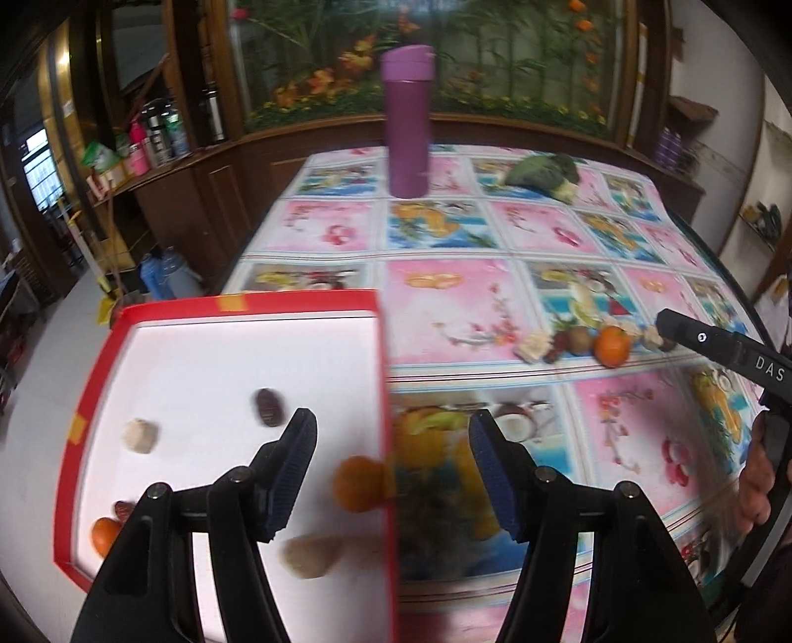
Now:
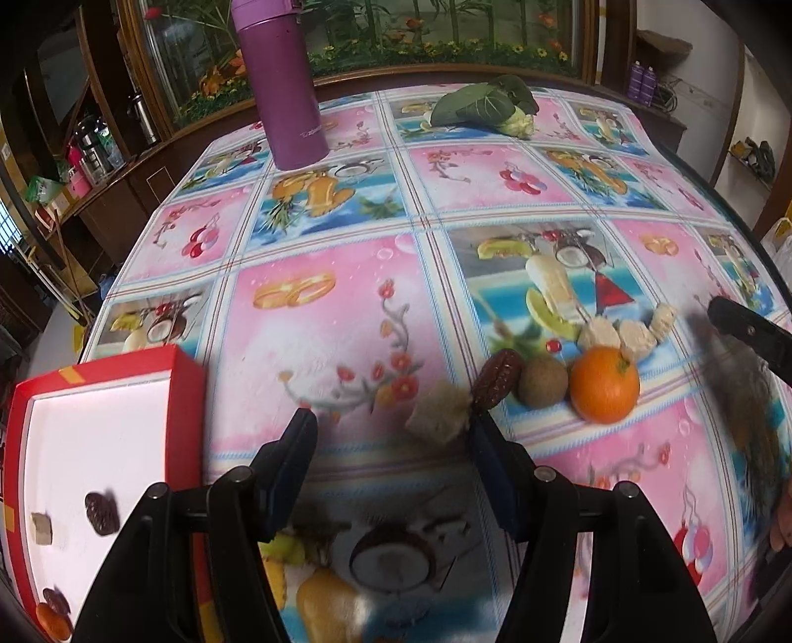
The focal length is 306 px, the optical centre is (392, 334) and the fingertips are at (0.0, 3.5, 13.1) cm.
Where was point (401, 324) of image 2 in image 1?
[504, 307]
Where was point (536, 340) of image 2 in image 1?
[575, 324]
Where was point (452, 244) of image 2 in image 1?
[528, 269]
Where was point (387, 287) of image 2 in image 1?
[493, 287]
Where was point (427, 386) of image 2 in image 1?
[522, 337]
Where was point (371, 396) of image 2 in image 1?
[492, 339]
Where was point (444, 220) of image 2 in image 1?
[522, 255]
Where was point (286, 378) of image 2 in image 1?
[439, 326]
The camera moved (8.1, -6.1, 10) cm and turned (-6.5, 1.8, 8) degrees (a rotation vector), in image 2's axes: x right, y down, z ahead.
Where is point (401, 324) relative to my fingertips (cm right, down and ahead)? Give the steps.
Match in image 1: (504, 307)
Lens distortion: too large to triangulate
Depth by eye ≈ 15.6 cm
Right of the camera = (x - centre x) * depth / focal length = (401 - 392) * 15.6 / 306 = 0.5 cm
Down from the camera = (y - centre y) * depth / focal length = (324 - 334) * 15.6 / 306 = -0.5 cm
From the fingertips = (right, down, depth) - fingertips = (0.5, -0.5, 15.6) - (0.0, 3.5, 13.1) = (0.5, -4.0, 2.5) cm
If I closed now, would that point be between the fingertips? no
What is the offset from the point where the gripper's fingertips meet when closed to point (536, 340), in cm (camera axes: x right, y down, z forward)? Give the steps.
Match in image 1: (575, 324)
Lens distortion: too large to triangulate
Depth by eye ≈ 14.2 cm
Right of the camera ≈ 7.2 cm
Down from the camera ≈ 0.3 cm
From the fingertips = (right, down, depth) - fingertips = (7.2, 0.3, 14.2) - (0.0, 3.5, 13.1) = (7.2, -3.2, 1.1) cm
If I closed now, would that point be between the fingertips? no
